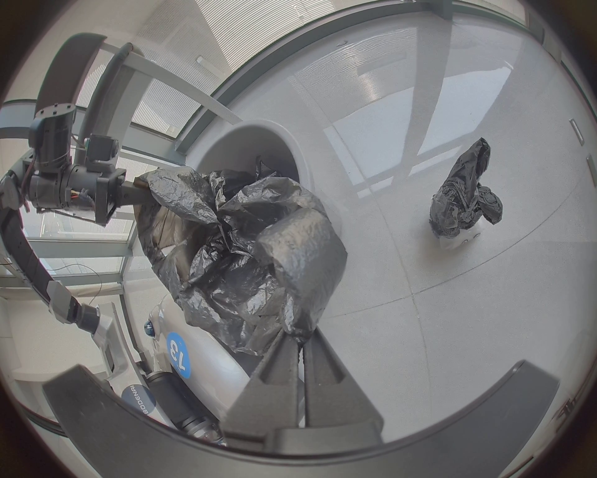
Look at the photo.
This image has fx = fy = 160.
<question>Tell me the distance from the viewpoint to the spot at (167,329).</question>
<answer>About 25.5cm.</answer>
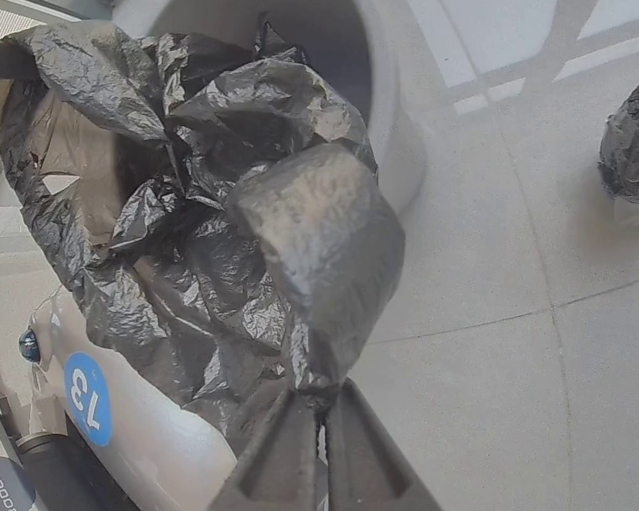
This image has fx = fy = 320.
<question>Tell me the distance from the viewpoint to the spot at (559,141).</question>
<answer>About 27.1cm.</answer>
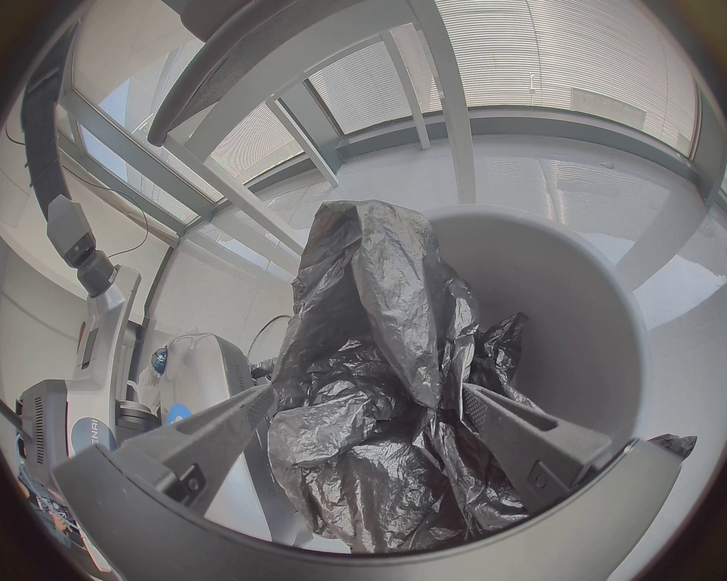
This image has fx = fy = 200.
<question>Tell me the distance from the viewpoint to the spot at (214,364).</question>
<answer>About 21.3cm.</answer>
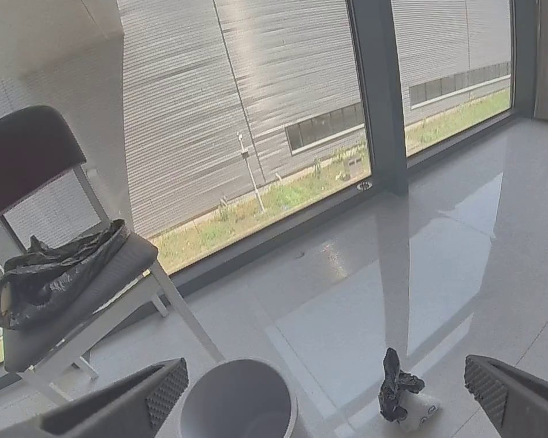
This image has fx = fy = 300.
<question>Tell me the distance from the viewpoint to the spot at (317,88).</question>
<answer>About 111.5cm.</answer>
